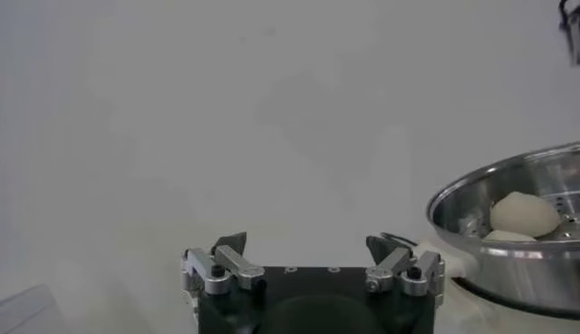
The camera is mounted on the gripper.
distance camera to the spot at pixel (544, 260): 10in
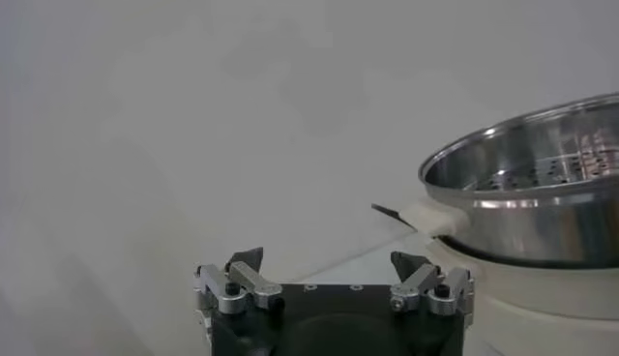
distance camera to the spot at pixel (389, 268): 27in
